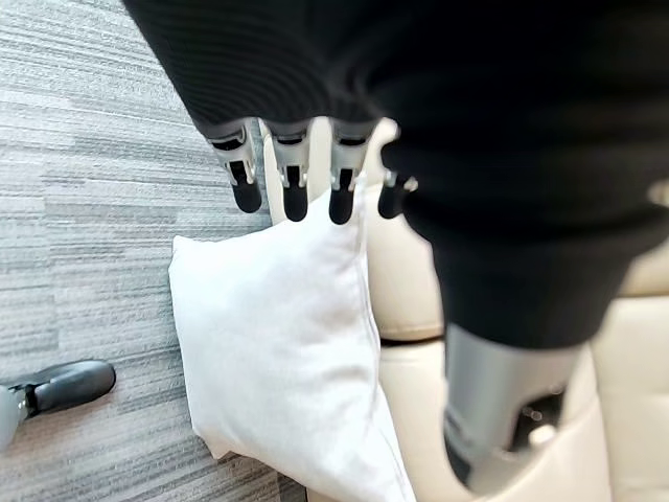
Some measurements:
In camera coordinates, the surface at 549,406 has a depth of 66 millimetres.
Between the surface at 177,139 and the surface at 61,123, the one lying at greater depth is the surface at 177,139.
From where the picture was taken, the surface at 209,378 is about 512 millimetres away.
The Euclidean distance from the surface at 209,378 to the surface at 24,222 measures 379 millimetres.
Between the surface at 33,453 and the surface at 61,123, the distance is 529 millimetres.
